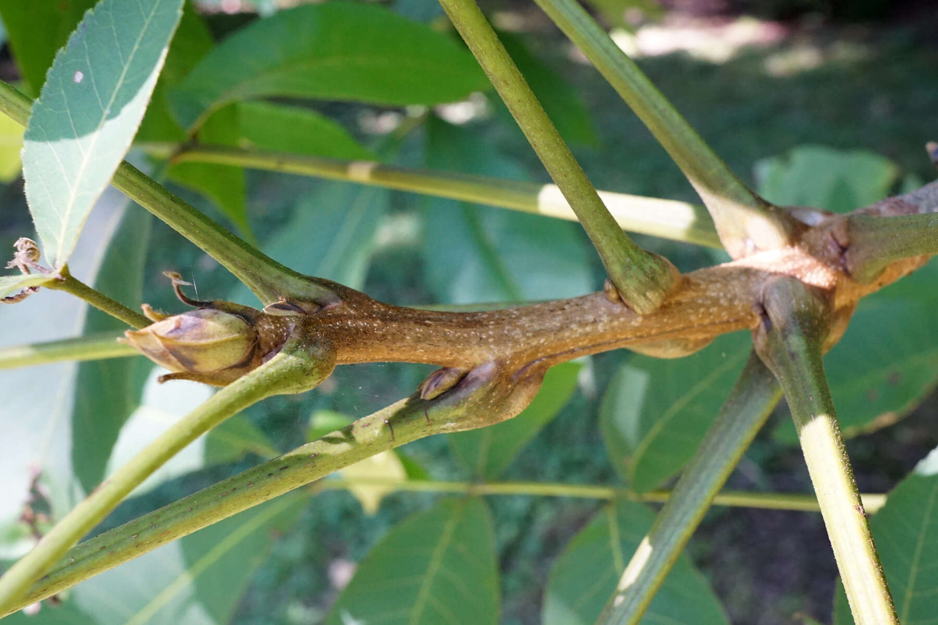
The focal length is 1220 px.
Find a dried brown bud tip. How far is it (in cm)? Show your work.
Pixel: (196, 341)
Edges: (126, 342), (256, 339)
Span in pixels = √((256 − 126)² + (342 − 339)²) = 130 px
True span ≈ 1.5 cm
Depth = focal length × true span / span in pixels = 1220 × 1.5 / 130 = 14.1 cm
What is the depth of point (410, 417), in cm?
15.3
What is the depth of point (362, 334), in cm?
15.4
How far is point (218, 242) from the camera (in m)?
0.148
